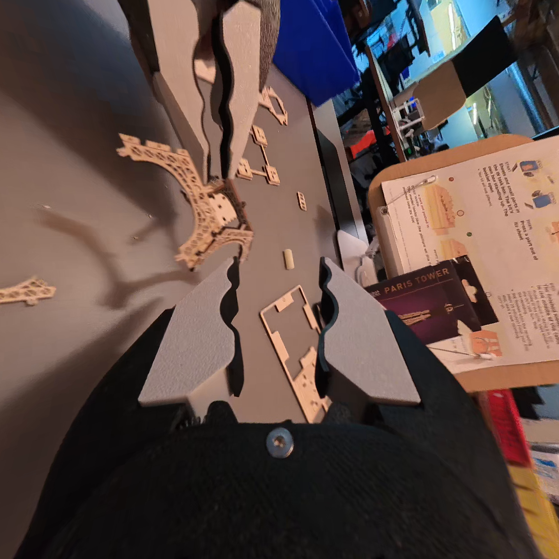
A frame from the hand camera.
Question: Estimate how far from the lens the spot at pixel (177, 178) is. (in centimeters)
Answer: Approximately 12.1 cm

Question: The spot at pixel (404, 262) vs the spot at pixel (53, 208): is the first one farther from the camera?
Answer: Yes

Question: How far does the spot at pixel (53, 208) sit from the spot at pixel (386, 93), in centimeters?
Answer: Approximately 232.4 cm

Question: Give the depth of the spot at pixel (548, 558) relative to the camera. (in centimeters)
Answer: Approximately 112.4 cm

